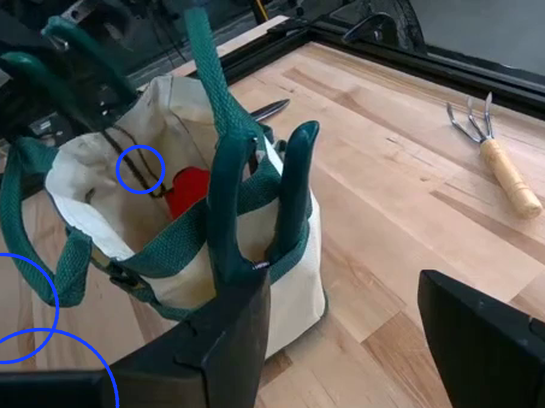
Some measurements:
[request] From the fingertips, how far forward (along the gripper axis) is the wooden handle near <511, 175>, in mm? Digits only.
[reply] 205
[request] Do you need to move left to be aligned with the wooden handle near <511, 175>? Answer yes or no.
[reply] No
